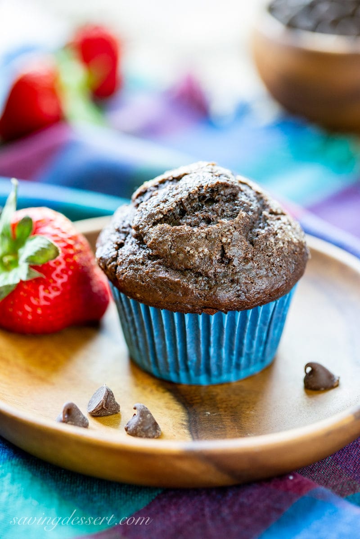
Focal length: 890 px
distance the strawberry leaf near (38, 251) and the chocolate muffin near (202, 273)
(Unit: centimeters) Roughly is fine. 6
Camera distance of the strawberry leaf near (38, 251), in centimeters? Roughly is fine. 30
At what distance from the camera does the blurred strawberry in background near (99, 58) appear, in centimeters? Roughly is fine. 52
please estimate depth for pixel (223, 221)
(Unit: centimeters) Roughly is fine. 29
